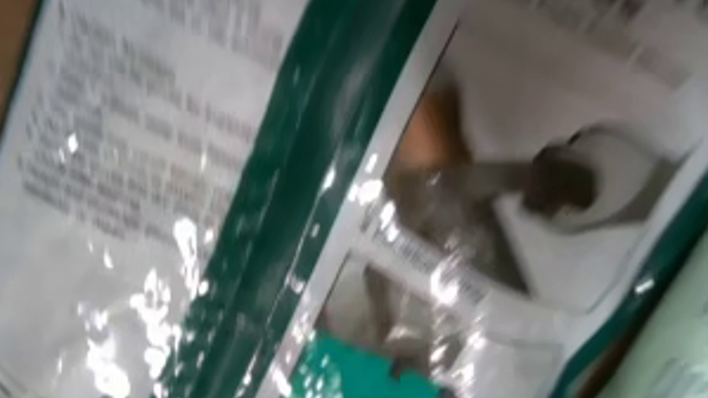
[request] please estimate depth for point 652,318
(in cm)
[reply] The depth is 14.0 cm.
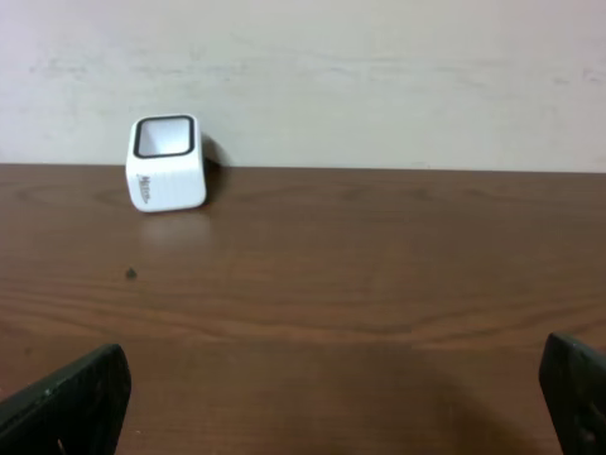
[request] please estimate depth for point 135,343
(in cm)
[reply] The depth is 32.8 cm.
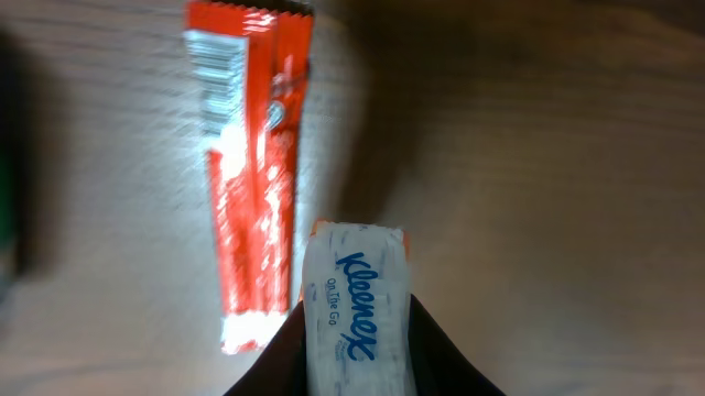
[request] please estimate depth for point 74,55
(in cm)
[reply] The depth is 10.5 cm.
